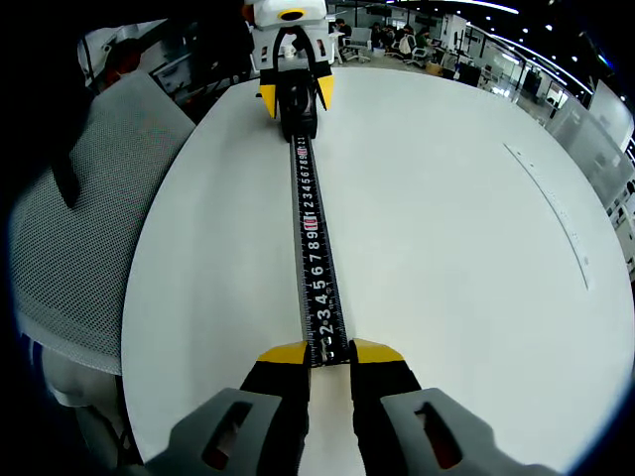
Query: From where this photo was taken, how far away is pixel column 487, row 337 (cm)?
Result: 11.8
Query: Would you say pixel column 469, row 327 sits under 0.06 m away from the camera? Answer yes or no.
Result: no
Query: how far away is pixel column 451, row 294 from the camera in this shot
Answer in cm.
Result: 13.9
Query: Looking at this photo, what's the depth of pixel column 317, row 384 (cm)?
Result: 11.4
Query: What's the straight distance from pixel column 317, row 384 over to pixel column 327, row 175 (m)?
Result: 0.185
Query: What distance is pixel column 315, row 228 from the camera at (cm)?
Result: 15.4
